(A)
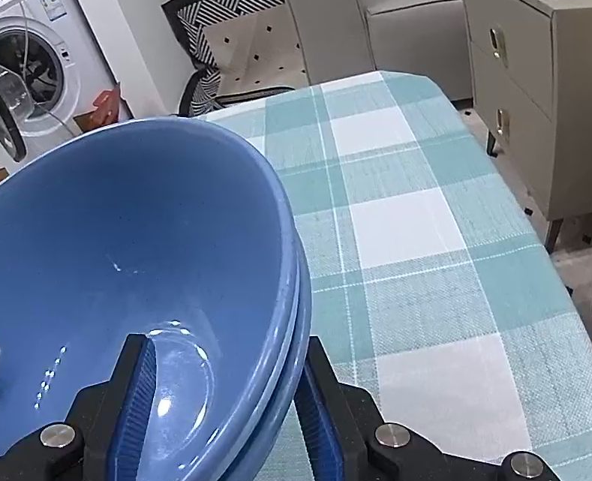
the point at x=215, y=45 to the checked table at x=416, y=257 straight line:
72 in
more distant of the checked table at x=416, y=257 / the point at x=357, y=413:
the checked table at x=416, y=257
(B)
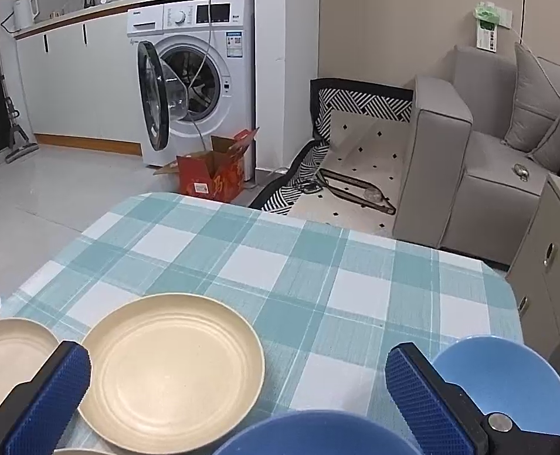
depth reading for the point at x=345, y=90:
70 in
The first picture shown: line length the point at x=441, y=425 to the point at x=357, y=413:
6 in
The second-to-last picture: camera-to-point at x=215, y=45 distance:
73 in
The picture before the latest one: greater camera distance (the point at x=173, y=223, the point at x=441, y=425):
the point at x=441, y=425
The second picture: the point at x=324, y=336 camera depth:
16 in
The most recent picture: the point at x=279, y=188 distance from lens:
62 in
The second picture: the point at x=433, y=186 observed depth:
44 in
